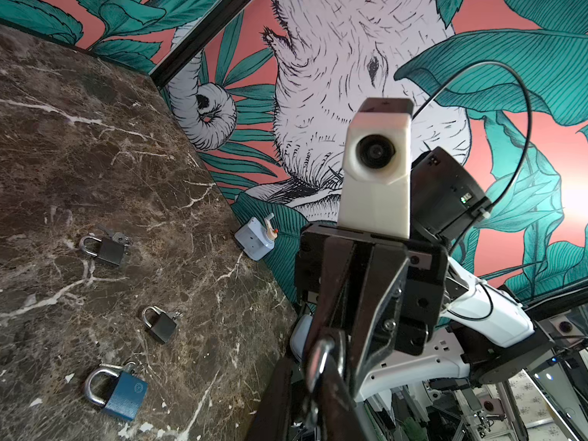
1. Discarding the one that sits higher in the picture, which of the black padlock at (161, 329) or the blue padlock at (123, 403) is kept?
the blue padlock
2. If the black padlock at (161, 329) were pushed sideways toward the image's nearest edge, would it go right or left?
left
3. In photo terms, if a rope tied to the black padlock at (161, 329) is pulled rightwards, does the black padlock at (161, 329) move away from the centre or toward the centre?
toward the centre
4. If this photo were printed on thin paper and viewed from the back against a light, which side would the blue padlock at (123, 403) be on, left or right?
right
